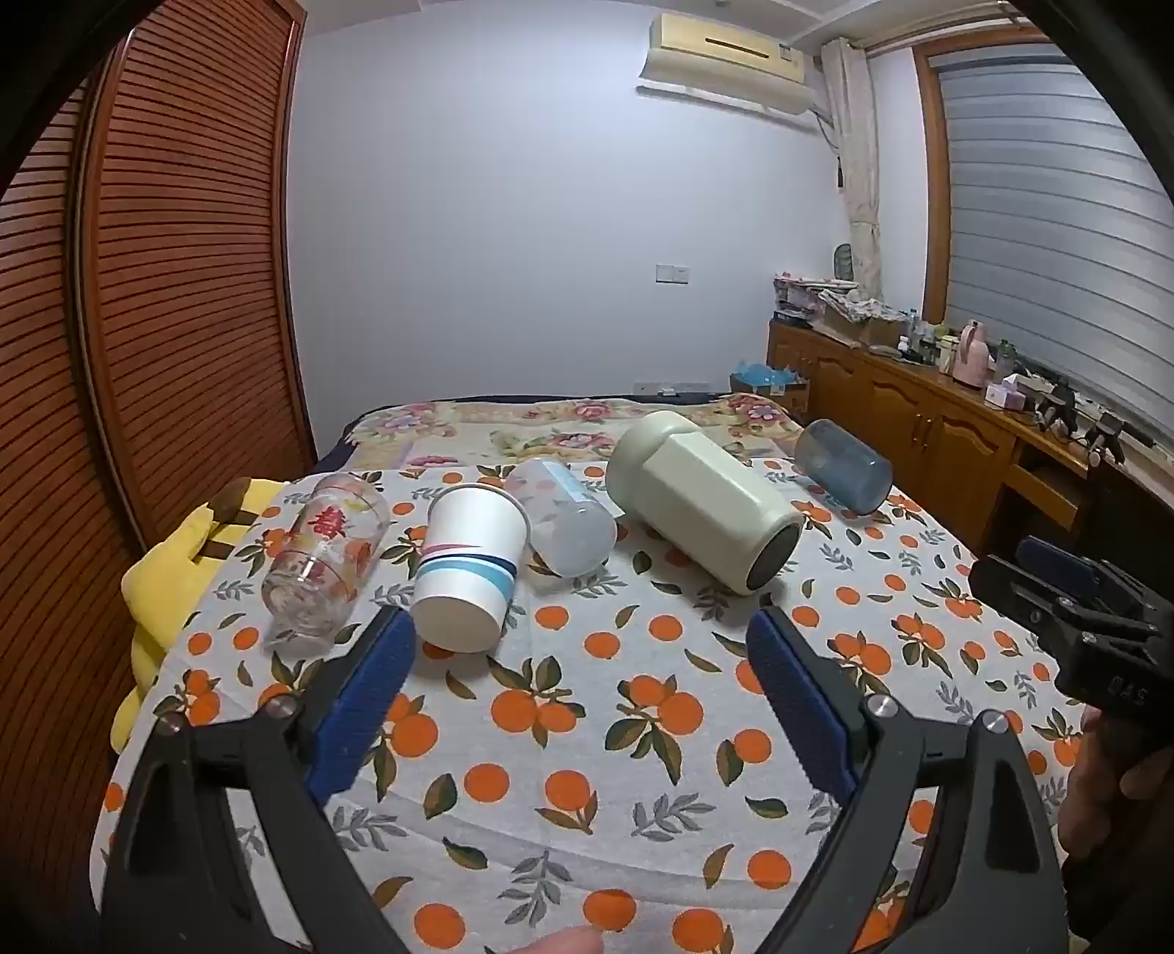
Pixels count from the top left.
**Which border of the image, right or left, is nearer to the wooden sideboard at <931, 442>?**
Right.

**Once the photo is flipped left to right, which side of the frame holds the wooden sideboard at <931, 442>, right or left?**
Left.

